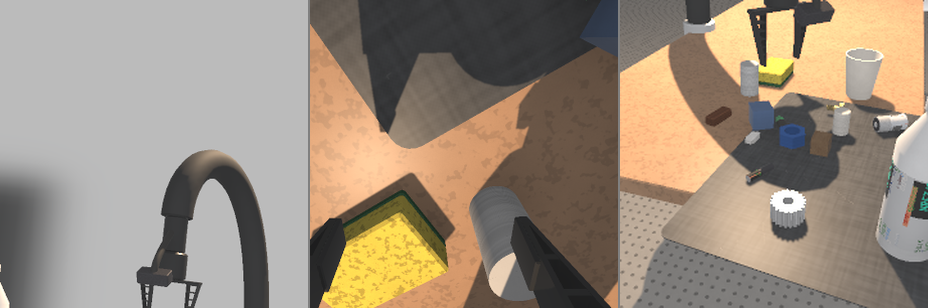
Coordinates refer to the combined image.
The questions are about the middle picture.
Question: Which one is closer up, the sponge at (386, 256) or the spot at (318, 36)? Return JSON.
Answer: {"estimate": "spot at (318, 36)"}

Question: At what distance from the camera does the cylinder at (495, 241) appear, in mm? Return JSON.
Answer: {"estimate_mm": 141}

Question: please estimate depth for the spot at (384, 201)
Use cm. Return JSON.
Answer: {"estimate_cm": 17.2}

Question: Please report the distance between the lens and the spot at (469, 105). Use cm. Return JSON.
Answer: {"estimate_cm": 15.8}

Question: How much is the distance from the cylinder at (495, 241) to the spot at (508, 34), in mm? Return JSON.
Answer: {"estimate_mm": 109}

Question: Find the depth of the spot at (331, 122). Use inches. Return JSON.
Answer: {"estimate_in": 5.9}

